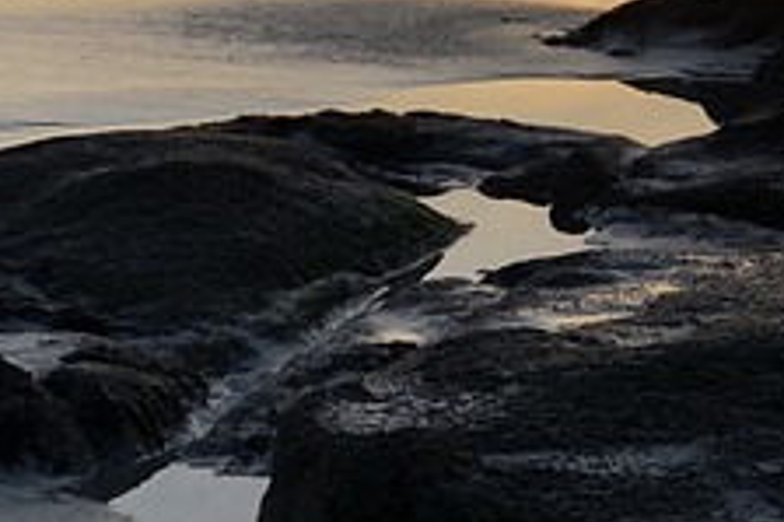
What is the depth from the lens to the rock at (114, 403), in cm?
503.1
